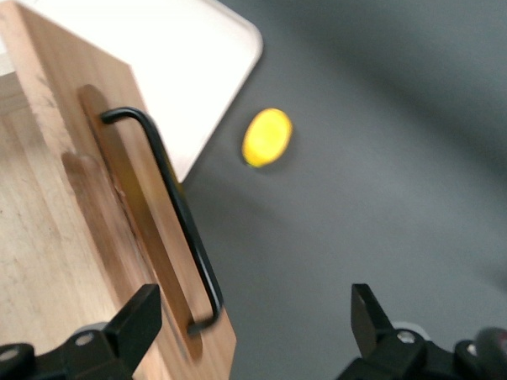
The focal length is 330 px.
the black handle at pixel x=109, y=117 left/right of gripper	left
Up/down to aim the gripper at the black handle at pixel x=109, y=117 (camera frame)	up
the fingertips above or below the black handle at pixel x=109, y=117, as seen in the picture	below
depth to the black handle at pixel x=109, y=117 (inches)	8.3
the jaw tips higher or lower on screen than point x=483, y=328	higher
